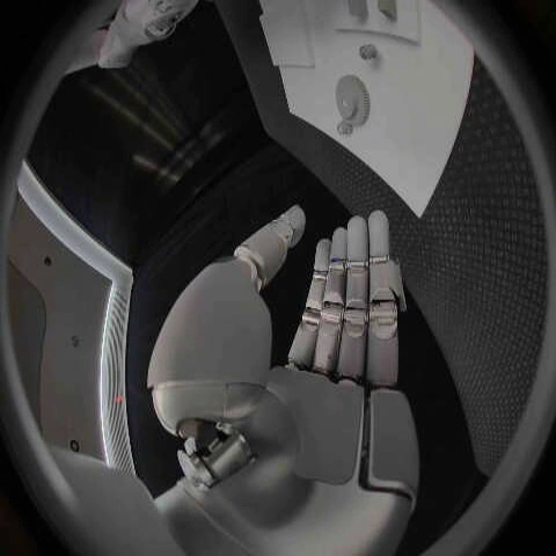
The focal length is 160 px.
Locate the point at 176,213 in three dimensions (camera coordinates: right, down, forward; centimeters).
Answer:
(-109.5, -55.6, 140.2)

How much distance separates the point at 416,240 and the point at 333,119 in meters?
0.224

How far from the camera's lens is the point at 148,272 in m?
1.175

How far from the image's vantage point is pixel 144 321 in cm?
95.1

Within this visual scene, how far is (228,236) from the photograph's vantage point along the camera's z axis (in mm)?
1052

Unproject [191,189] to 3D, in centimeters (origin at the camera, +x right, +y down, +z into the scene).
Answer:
(-90.9, -73.9, 137.0)

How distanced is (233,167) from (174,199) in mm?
679

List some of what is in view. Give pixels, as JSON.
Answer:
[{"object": "gear", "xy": [351, 95]}]

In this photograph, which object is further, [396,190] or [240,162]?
[240,162]

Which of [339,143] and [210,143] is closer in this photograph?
[339,143]

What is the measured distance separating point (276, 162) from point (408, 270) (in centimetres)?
143.0

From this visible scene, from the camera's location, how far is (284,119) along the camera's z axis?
0.402 meters

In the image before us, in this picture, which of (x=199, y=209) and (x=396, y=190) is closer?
(x=396, y=190)

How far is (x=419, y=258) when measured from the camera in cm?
19.1

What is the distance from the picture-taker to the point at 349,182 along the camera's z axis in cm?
29.7

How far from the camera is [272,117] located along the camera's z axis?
0.472m

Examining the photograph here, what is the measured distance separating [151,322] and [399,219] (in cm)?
140.5

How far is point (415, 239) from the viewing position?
186 mm
